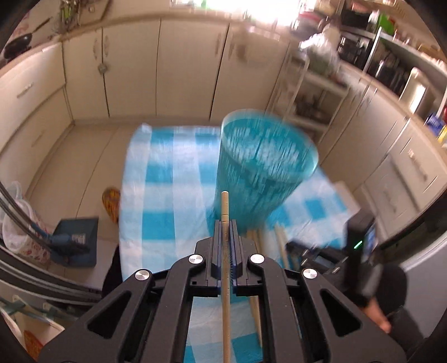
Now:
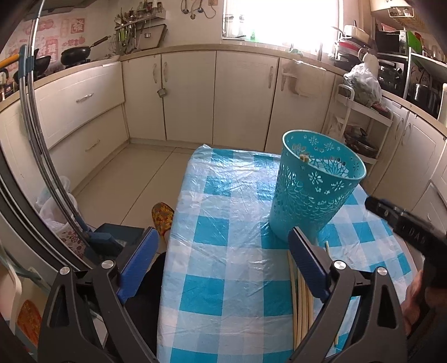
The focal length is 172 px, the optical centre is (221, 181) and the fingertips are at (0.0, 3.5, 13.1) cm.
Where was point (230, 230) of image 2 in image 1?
[176, 222]
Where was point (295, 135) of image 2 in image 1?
[236, 122]
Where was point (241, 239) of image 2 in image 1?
[188, 231]
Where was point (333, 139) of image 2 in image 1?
[280, 122]
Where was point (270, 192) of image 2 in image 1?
[214, 175]
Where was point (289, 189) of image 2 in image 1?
[230, 183]
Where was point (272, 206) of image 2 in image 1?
[216, 195]
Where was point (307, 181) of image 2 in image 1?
[248, 180]
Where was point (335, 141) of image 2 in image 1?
[282, 124]
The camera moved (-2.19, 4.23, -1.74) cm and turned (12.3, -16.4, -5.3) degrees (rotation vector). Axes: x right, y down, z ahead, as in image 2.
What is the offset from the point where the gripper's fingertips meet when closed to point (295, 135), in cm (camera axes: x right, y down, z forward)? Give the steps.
In image 1: (236, 122)
Lens distortion: small
Without the rotation = (236, 122) rotated by (-12.3, 16.4, 5.3) degrees = (290, 162)
Disparity in y = 162 − 135 = 27 px
Pixels from centre = 162 − 181 = -19 px
Depth = (focal length × move down − pixels from centre × move ahead) / disparity = (172 × 4.23 − (-19) × (-1.74)) / 27 = (727.56 − 33.06) / 27 = 694.5 / 27 = 25.7 cm
Right of the camera ≈ 12.0 cm
Down from the camera ≈ -7.6 cm
From the fingertips = (right, down, depth) − fingertips = (12.0, -7.6, 25.7) − (0.0, 3.5, 13.1) = (12.0, -11.1, 12.6) cm
Is that point where the fingertips would close? no
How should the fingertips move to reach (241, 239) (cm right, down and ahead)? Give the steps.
In image 1: (188, 231)
Lens distortion: small
Without the rotation = (188, 231) rotated by (-12.3, 16.4, 5.3) degrees = (230, 272)
Disparity in y = 272 − 239 = 33 px
Pixels from centre = 272 − 181 = 91 px
Depth = (focal length × move down − pixels from centre × move ahead) / disparity = (172 × 4.23 − 91 × (-1.74)) / 33 = (727.56 − (-158.34)) / 33 = 885.9 / 33 = 26.8 cm
Right of the camera ≈ 3.2 cm
Down from the camera ≈ 9.4 cm
From the fingertips = (right, down, depth) − fingertips = (3.2, 9.4, 26.8) − (0.0, 3.5, 13.1) = (3.2, 5.9, 13.7) cm
Is that point where the fingertips would close? no
